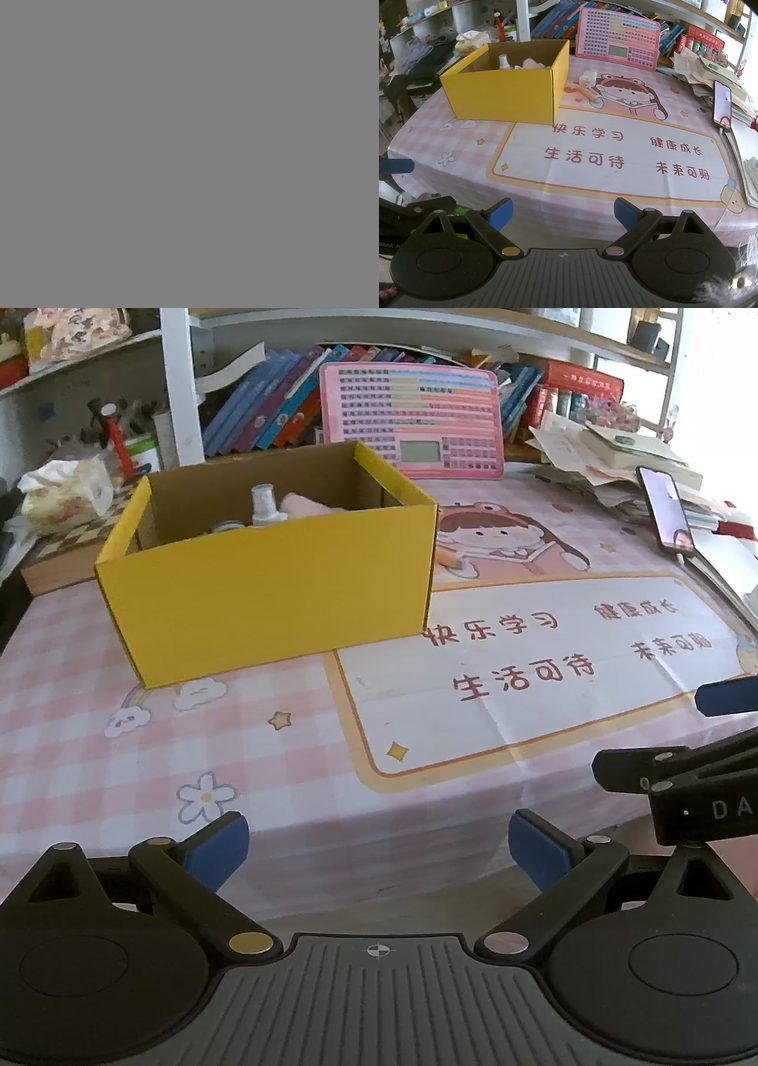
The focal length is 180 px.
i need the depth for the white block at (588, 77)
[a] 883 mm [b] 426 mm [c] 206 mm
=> [b] 426 mm
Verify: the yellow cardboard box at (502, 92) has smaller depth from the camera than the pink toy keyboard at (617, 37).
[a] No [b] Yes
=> [b] Yes
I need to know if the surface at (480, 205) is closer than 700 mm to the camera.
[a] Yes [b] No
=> [a] Yes
